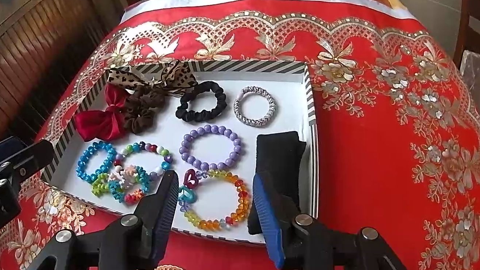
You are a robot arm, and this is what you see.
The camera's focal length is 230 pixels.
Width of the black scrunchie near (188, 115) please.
That'd be about 6.7 centimetres.
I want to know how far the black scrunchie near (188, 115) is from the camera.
About 28.6 centimetres from the camera.
